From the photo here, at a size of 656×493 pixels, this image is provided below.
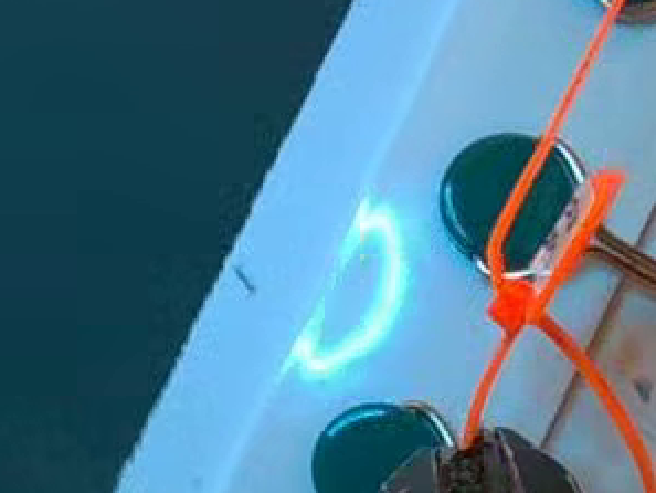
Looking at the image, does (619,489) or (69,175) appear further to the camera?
(69,175)

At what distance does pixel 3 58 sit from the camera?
0.16 meters

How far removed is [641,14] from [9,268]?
0.349ft

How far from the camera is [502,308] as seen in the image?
0.418 ft

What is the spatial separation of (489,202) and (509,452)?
0.05 metres

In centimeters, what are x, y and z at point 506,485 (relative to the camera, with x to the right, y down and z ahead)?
(1.8, 2.4, 8.8)

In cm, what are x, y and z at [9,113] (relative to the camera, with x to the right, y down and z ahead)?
(-5.3, -2.2, 15.6)

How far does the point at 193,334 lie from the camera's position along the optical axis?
0.466 ft

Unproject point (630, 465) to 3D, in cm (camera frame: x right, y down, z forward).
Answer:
(4.2, 3.1, 12.2)

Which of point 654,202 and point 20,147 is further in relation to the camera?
point 20,147

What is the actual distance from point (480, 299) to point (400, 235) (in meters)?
0.02

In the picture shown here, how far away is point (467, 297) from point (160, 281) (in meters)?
0.05

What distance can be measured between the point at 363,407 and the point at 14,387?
0.193ft

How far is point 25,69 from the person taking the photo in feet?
0.52

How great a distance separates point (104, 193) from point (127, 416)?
0.04 m

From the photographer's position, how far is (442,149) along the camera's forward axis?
0.14 meters

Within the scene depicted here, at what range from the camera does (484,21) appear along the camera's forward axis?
141mm

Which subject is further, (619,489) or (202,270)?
(202,270)

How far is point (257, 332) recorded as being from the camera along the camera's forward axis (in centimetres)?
13.9

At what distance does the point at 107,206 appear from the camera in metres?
0.15

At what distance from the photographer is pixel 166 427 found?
0.457 ft
